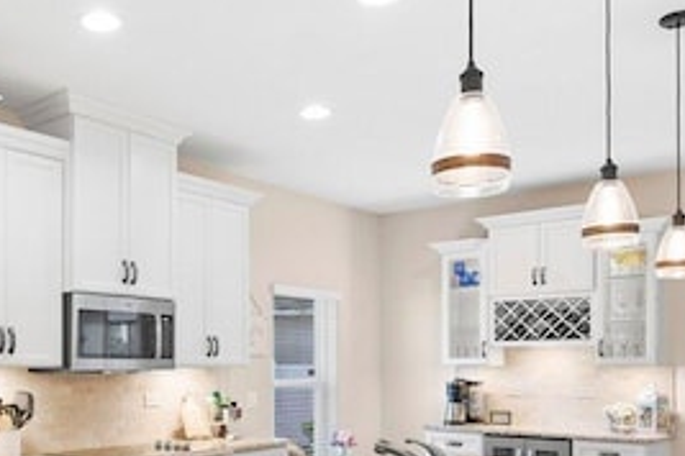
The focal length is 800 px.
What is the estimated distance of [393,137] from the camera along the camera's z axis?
16.4 feet

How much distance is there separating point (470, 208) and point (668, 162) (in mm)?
1484

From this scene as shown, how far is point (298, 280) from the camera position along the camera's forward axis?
6221 millimetres

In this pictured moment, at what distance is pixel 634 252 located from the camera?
19.2ft

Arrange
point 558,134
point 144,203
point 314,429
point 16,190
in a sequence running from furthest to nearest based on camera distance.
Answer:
point 314,429 > point 558,134 > point 144,203 > point 16,190

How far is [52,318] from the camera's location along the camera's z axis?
12.3 feet

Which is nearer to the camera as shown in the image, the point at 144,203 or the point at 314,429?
the point at 144,203

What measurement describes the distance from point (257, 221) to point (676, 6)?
10.2 feet

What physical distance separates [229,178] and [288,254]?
829mm

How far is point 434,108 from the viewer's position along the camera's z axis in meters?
4.52

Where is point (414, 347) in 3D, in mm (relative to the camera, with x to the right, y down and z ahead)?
(586, 1034, 6954)

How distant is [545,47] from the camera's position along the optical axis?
149 inches

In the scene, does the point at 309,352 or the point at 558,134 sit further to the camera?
the point at 309,352

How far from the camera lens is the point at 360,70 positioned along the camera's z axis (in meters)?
3.92

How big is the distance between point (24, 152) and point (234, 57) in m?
1.10

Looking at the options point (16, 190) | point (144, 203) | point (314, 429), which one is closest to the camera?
point (16, 190)

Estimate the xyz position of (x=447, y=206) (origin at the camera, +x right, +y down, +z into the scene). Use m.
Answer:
(0.82, -0.14, 6.93)

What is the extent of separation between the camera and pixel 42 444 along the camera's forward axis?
3925 millimetres

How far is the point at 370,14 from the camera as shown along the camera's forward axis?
10.9 ft

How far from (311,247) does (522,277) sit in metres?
1.57

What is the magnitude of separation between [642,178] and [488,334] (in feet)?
4.94

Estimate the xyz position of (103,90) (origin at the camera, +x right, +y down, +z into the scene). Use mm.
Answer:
(-1185, -674, 3940)

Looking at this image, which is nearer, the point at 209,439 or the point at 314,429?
the point at 209,439
